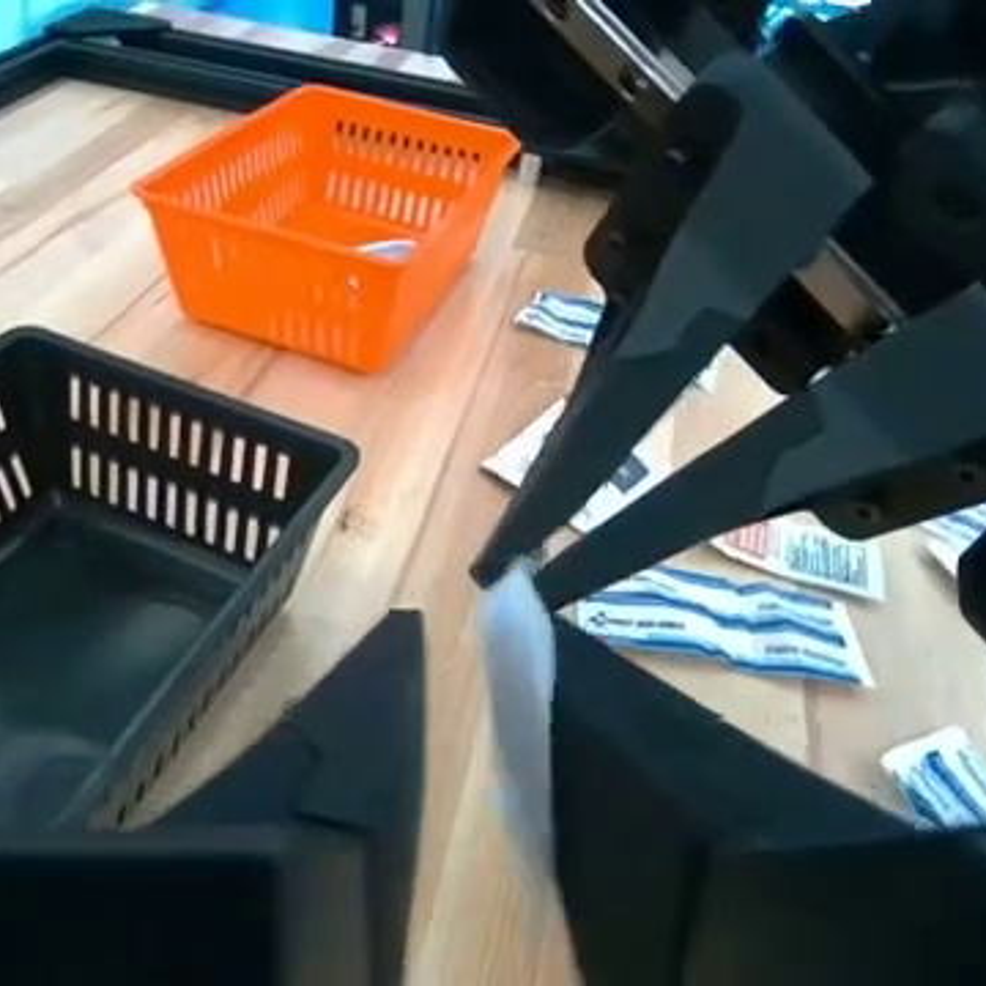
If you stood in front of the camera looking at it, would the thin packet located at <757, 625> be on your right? No.
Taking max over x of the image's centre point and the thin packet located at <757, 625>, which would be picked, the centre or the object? The object.
